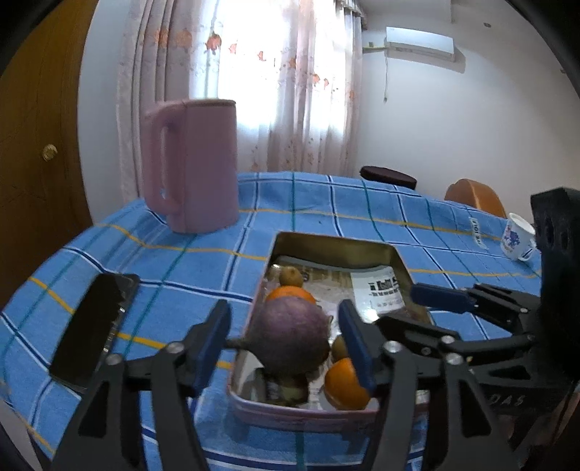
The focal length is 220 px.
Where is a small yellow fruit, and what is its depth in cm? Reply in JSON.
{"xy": [290, 277], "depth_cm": 22.7}
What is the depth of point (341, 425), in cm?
10.0
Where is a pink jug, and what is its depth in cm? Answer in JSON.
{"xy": [190, 175], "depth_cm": 29.7}
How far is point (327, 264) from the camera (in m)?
0.278
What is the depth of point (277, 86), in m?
1.130
